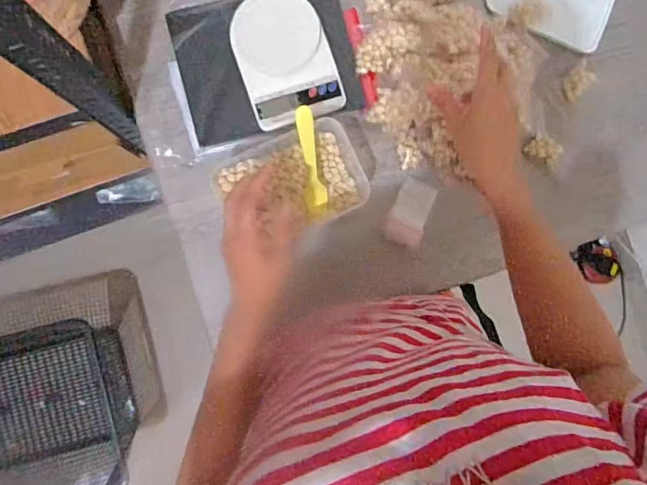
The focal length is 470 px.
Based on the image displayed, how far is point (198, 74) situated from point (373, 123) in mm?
262

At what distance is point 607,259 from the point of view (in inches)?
56.65

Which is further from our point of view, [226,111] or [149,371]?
[149,371]

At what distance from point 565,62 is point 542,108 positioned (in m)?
0.088

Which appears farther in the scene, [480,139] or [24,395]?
[24,395]

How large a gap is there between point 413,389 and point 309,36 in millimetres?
516

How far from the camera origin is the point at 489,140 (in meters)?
0.681

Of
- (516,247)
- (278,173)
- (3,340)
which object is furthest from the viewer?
(3,340)

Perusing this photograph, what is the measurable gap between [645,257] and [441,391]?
1.366m

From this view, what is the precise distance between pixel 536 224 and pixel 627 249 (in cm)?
90.0

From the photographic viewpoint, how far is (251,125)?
0.705 metres

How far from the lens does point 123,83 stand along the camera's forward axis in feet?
2.298

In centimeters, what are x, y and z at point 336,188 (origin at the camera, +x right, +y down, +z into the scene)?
(1.8, -7.8, 67.7)

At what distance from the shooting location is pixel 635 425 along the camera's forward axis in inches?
10.73

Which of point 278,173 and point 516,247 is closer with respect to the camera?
point 516,247

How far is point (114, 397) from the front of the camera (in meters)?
1.371

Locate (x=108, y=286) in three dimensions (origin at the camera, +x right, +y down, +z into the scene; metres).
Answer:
(-0.642, 0.131, 1.397)

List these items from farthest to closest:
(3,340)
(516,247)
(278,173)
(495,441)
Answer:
(3,340), (278,173), (516,247), (495,441)

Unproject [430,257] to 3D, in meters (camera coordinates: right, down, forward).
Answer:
(0.160, 0.022, 0.697)

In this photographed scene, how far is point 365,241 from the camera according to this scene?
700 millimetres

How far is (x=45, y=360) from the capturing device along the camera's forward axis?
135.5 centimetres

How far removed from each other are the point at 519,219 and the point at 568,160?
11.5 centimetres

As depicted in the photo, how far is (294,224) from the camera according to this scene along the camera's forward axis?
67.3cm
